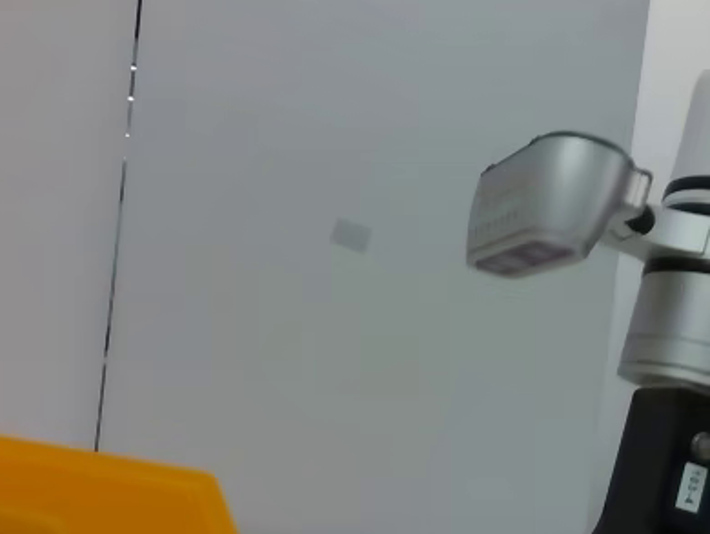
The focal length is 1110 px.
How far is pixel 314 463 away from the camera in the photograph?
0.865 m

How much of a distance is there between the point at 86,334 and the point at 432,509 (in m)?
0.304

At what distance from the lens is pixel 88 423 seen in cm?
88.3

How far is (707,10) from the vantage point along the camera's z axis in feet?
7.050

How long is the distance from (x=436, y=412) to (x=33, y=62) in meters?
0.389

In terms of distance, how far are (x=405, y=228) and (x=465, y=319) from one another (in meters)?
0.084

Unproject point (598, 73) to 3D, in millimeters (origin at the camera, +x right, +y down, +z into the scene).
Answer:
(178, -141, 842)

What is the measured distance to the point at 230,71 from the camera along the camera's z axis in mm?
889

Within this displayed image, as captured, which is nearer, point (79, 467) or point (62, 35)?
point (79, 467)

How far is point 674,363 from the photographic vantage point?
1.537ft

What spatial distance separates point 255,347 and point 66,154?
20.8cm

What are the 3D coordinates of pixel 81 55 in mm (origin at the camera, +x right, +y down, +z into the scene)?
(-203, -156, 826)

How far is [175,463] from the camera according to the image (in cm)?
88.2

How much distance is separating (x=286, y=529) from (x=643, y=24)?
465 millimetres

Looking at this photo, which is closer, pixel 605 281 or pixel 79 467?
pixel 79 467

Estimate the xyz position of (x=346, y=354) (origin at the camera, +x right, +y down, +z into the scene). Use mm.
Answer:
(-6, 68, 864)

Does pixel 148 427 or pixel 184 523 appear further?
pixel 148 427

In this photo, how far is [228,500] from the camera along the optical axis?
2.878 ft

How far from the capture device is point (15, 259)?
76.2cm

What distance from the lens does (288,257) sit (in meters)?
0.875

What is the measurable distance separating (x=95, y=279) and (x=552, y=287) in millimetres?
355
